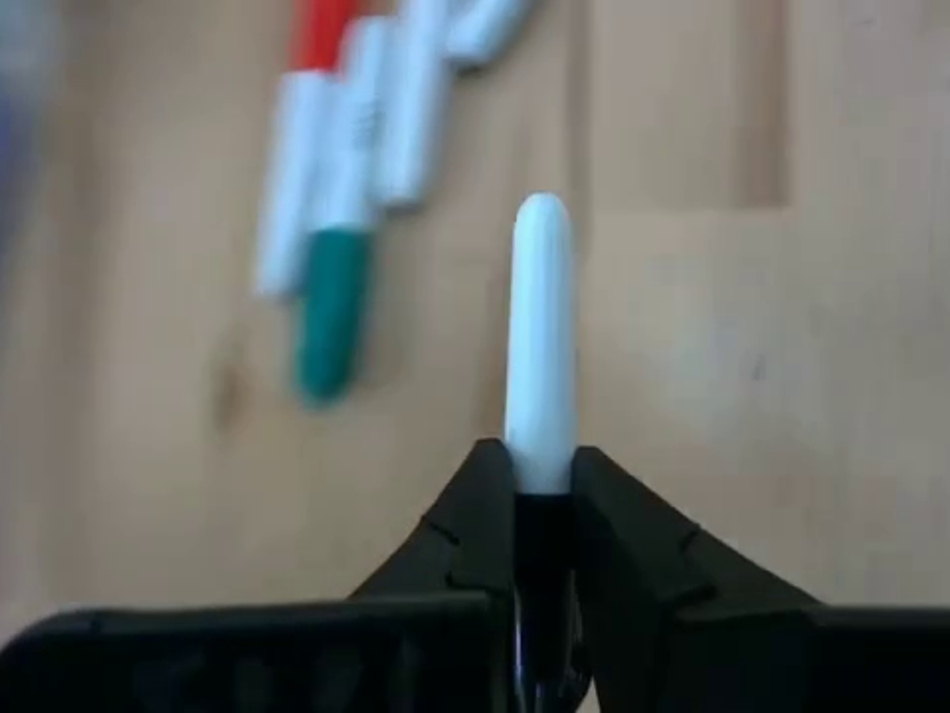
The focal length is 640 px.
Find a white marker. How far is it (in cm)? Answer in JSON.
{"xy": [539, 422], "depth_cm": 10.1}
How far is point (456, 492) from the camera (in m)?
0.086
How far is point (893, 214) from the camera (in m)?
0.131
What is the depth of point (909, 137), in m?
0.131
